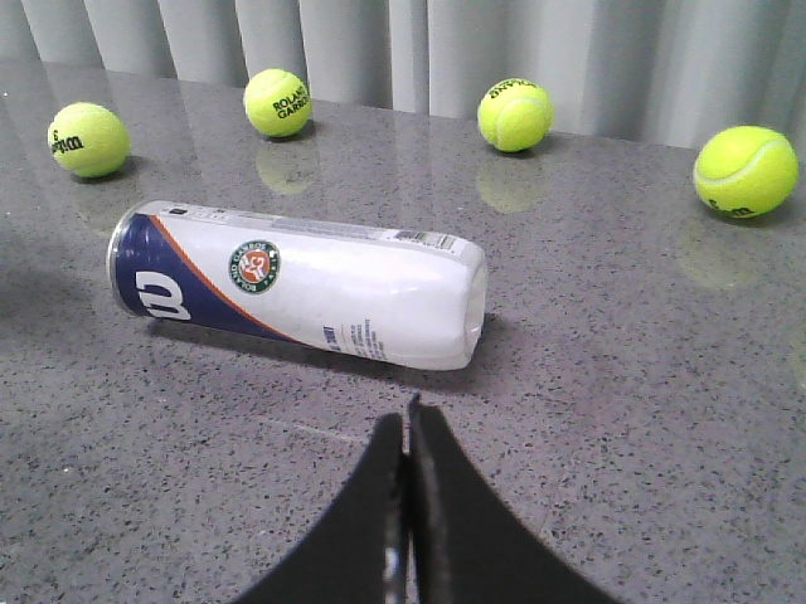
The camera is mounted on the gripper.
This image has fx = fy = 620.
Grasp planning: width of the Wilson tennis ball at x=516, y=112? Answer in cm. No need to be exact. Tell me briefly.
The Wilson tennis ball at x=516, y=112 measures 7 cm across.
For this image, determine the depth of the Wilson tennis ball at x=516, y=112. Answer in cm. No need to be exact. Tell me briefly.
The Wilson tennis ball at x=516, y=112 sits 56 cm from the camera.
